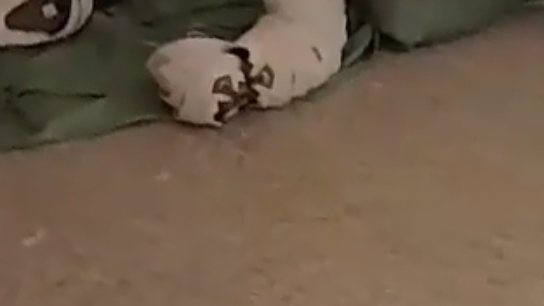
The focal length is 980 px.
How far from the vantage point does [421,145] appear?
1.475 metres

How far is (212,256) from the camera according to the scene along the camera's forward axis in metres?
1.321

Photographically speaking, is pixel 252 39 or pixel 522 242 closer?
pixel 522 242

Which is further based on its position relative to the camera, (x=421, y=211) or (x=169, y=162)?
(x=169, y=162)

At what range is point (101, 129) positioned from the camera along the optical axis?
160.5 centimetres

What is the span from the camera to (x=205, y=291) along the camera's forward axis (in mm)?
1262

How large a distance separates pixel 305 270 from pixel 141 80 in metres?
0.621

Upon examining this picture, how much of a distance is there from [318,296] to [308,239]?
0.375ft

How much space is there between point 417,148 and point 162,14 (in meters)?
0.717

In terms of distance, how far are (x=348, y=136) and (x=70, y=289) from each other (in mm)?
493

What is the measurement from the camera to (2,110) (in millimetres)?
1645

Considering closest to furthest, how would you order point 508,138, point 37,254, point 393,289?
point 393,289
point 37,254
point 508,138

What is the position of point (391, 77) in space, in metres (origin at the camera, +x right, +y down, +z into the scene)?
(0.207, -0.130, 1.683)

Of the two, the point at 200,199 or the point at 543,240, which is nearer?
the point at 543,240

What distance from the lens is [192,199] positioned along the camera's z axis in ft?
4.679

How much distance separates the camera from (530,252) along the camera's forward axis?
123.9cm

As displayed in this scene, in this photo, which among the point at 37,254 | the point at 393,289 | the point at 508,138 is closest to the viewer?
the point at 393,289

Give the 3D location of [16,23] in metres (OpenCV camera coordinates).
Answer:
(-0.490, -0.248, 1.888)

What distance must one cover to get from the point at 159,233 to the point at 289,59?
40.0 centimetres

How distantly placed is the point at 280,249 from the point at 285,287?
0.080 metres

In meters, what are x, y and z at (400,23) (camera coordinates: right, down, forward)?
(0.232, -0.234, 1.761)

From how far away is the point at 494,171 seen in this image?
1.413m

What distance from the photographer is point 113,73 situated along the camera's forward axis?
1.772 m
